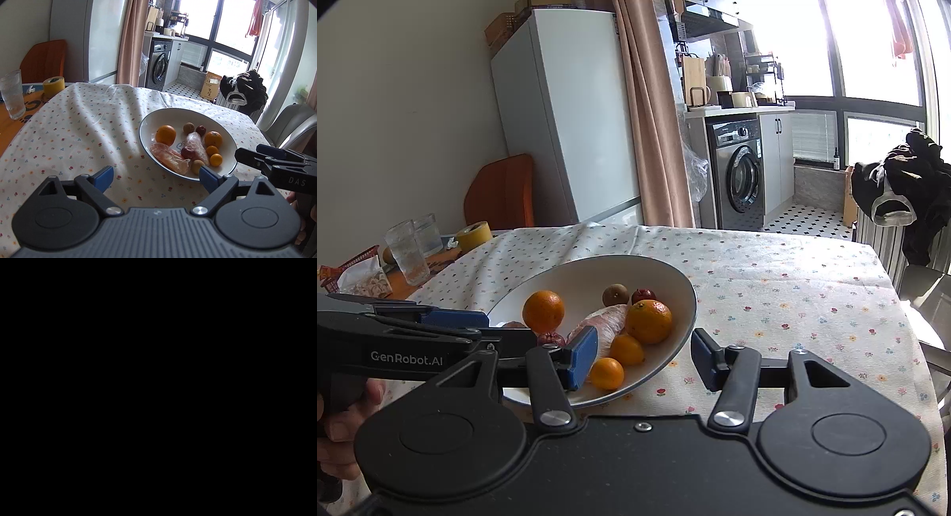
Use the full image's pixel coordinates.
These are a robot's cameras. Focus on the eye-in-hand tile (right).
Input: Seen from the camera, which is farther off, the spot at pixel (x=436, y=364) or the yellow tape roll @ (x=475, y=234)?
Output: yellow tape roll @ (x=475, y=234)
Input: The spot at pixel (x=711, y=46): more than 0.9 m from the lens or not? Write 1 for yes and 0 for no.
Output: 1
